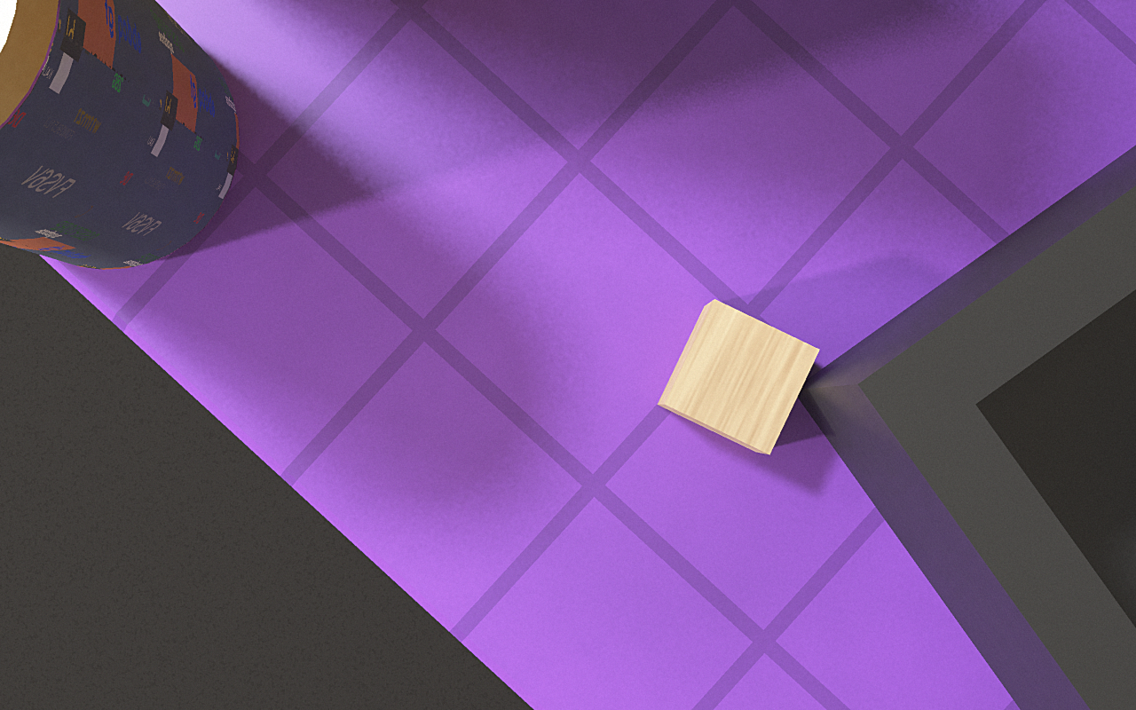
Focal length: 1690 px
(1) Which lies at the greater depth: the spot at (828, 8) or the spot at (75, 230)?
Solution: The spot at (828, 8).
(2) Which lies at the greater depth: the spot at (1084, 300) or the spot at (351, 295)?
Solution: The spot at (351, 295).
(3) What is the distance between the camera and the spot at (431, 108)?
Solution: 13.8 inches.
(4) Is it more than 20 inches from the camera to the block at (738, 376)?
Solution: No.
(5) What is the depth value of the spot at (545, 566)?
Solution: 13.7 inches.
